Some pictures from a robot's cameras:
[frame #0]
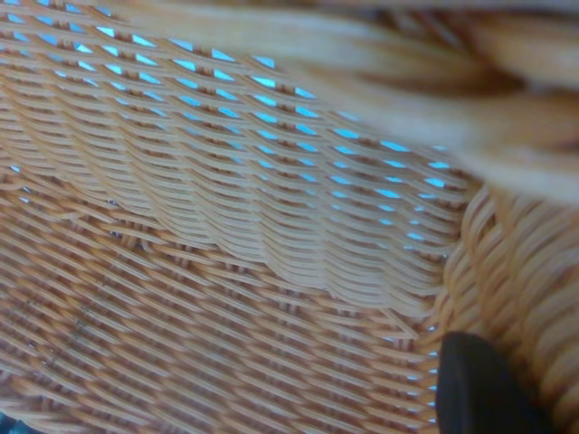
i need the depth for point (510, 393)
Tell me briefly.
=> 96 millimetres or so.
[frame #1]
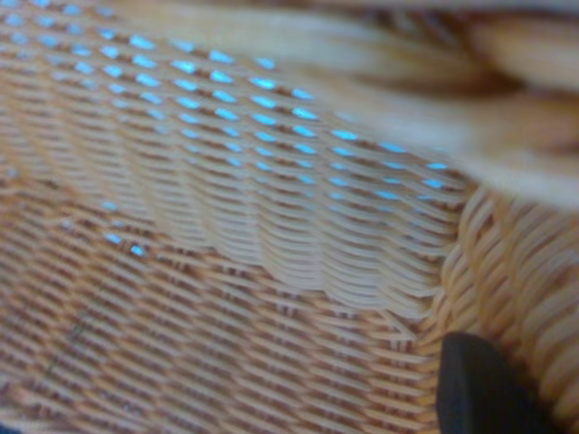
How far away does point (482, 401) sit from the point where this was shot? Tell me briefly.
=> Around 93 millimetres.
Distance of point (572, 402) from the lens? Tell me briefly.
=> Estimated at 85 millimetres.
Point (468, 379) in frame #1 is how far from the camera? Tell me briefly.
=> 102 millimetres, roughly.
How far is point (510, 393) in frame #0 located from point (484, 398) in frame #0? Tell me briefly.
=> Looks like 5 millimetres.
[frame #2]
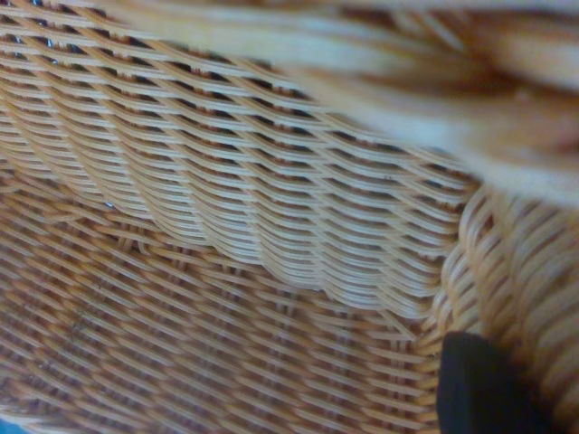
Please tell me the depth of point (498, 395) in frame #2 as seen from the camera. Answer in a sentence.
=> The camera is 94 millimetres from point (498, 395) in frame #2.
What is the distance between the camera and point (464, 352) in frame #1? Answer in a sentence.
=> It's about 111 millimetres away.
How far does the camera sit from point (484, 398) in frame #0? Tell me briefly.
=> About 95 millimetres.
